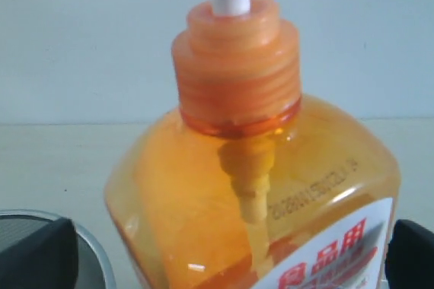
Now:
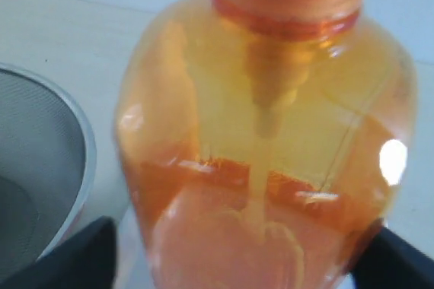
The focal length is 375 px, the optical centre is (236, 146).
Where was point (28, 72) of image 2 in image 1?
[43, 211]
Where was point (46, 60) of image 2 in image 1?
[64, 188]
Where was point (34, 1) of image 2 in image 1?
[49, 133]
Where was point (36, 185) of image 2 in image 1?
out of view
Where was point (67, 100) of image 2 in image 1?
[81, 232]
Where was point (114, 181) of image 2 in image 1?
out of view
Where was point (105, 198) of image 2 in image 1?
out of view
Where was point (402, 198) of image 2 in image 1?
out of view
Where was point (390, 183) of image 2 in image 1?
hidden
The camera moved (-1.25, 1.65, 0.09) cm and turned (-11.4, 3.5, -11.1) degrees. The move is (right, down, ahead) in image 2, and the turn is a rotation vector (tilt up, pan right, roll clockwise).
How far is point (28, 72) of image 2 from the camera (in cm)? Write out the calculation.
Match in image 1: (43, 211)
Lens distortion: small
With the camera's turn undone = (43, 211) rotated by (11.4, -3.5, 11.1) degrees = (12, 95)
Parallax in y = 95 − 72 = 23 px
Pixels from centre = 95 − 146 = -51 px
Depth = (focal length × move down − pixels from centre × move ahead) ÷ parallax = (375 × 1.65 − (-51) × 0.09) ÷ 23 = (618.75 − (-4.59)) ÷ 23 = 623.34 ÷ 23 = 27.1 cm
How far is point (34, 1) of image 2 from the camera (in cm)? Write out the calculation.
Match in image 1: (49, 133)
Lens distortion: small
With the camera's turn undone = (49, 133) rotated by (11.4, -3.5, 11.1) degrees = (26, 14)
Parallax in y = 14 − 1 = 13 px
Pixels from centre = 14 − 146 = -132 px
Depth = (focal length × move down − pixels from centre × move ahead) ÷ parallax = (375 × 1.65 − (-132) × 0.09) ÷ 13 = (618.75 − (-11.88)) ÷ 13 = 630.63 ÷ 13 = 48.5 cm
